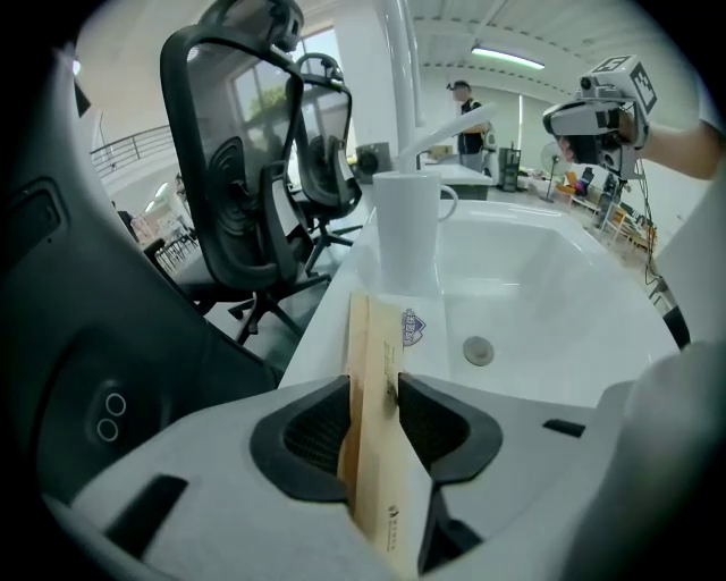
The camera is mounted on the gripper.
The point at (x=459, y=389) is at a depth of 7.8 centimetres.
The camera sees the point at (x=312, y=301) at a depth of 97.6 centimetres.
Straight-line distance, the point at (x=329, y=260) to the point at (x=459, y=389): 123.6 centimetres.
